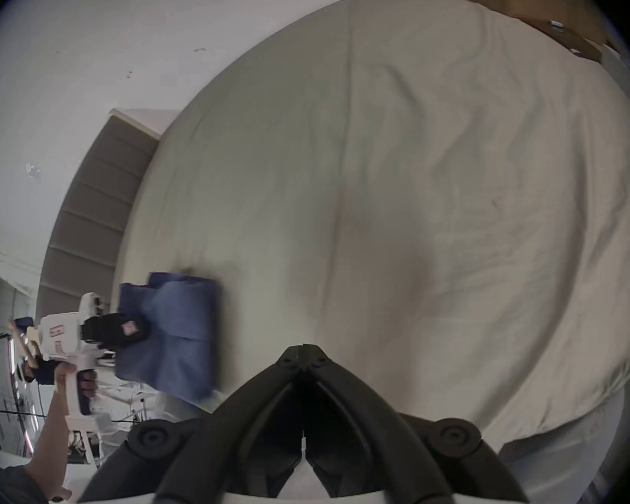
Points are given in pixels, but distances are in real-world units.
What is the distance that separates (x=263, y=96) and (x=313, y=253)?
1.265 feet

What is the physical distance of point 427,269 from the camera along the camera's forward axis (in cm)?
15.3

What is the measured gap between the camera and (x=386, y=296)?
162 millimetres

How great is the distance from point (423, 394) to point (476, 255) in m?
0.110

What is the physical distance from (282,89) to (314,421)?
1.582ft

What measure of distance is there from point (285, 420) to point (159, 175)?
80.9 centimetres

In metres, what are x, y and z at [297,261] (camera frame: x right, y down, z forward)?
(-0.017, 0.009, 0.210)

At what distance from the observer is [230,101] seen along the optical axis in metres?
0.475

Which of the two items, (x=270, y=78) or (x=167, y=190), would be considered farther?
(x=167, y=190)

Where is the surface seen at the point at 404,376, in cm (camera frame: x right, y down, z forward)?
(6.7, 9.1, 13.5)

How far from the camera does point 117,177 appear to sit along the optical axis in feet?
2.390

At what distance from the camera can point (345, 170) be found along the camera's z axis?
216 millimetres

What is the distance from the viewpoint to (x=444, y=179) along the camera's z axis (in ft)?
0.538

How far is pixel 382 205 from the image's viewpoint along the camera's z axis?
0.185 meters

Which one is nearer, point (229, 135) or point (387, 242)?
point (387, 242)

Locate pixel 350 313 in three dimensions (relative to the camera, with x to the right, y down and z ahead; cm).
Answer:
(2.9, 4.9, 17.1)

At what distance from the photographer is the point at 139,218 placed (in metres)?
0.586

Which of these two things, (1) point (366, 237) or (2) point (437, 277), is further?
(1) point (366, 237)

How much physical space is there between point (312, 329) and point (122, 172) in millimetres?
1211

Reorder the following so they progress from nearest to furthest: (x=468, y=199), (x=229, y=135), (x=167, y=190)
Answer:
(x=468, y=199), (x=229, y=135), (x=167, y=190)

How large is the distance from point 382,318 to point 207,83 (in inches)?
48.32

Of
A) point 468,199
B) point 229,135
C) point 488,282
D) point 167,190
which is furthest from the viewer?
point 167,190

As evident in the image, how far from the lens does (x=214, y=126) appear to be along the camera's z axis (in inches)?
17.77
